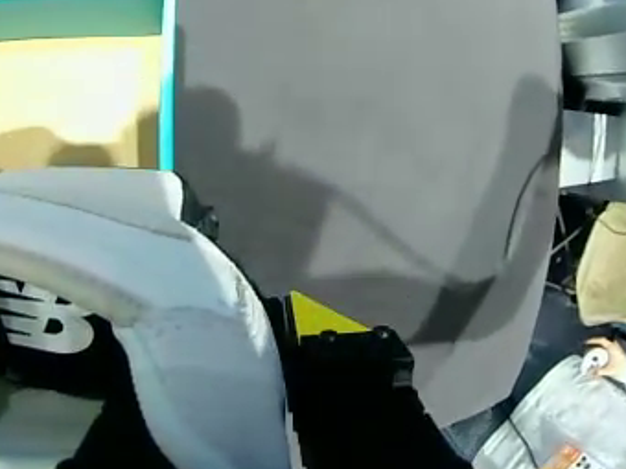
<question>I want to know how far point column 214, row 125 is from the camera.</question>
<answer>Roughly 0.37 meters.</answer>
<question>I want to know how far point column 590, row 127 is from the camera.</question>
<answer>Roughly 0.91 meters.</answer>
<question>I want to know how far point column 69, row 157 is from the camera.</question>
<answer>Roughly 0.33 meters.</answer>
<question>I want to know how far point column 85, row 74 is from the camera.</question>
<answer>Roughly 0.31 meters.</answer>
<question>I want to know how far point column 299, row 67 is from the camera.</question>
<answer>Roughly 0.38 meters.</answer>
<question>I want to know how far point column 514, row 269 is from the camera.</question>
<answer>Roughly 0.59 meters.</answer>
